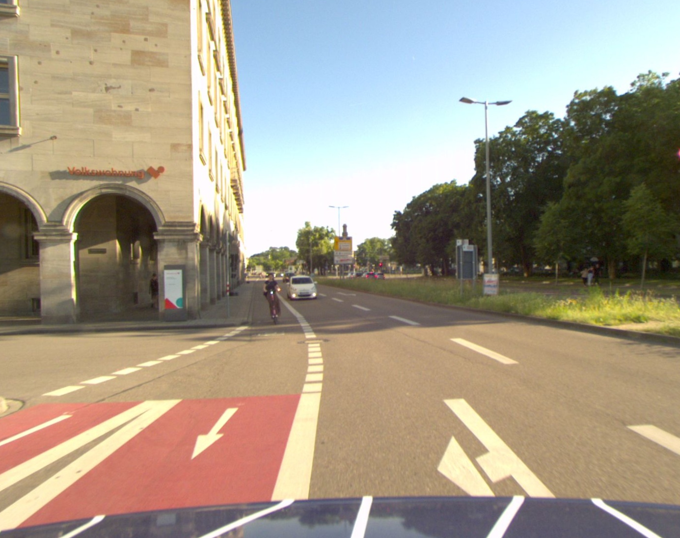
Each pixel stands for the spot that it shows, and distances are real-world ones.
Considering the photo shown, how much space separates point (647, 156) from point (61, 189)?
40.4 metres

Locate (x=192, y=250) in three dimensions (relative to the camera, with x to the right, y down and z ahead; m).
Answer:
(-5.06, -0.64, 16.04)

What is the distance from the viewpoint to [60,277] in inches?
604

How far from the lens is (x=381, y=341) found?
11.0 m

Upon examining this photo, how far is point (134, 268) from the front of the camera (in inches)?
839

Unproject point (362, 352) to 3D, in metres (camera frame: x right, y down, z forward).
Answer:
(0.52, 1.80, 9.55)

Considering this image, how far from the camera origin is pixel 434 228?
65502mm

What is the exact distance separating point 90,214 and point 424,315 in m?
13.9

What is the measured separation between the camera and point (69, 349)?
1167 cm

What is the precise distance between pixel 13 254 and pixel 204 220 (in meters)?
7.14

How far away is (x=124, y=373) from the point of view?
330 inches

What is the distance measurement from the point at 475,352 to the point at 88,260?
53.4 feet

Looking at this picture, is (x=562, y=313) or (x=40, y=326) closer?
(x=562, y=313)

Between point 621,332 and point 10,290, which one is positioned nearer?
point 621,332

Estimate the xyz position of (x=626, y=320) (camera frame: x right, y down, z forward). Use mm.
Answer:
(7501, 1341, 11125)

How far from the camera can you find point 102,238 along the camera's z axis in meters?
18.8

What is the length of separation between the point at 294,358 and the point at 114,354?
14.8 feet

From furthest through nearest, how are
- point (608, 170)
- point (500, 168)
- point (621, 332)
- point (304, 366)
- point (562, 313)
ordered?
point (500, 168) → point (608, 170) → point (562, 313) → point (621, 332) → point (304, 366)

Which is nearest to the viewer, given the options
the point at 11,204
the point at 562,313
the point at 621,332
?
the point at 621,332

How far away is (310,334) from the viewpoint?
42.6ft

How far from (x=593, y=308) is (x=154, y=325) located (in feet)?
46.4

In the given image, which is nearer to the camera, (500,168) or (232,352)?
(232,352)

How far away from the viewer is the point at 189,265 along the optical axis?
16011mm
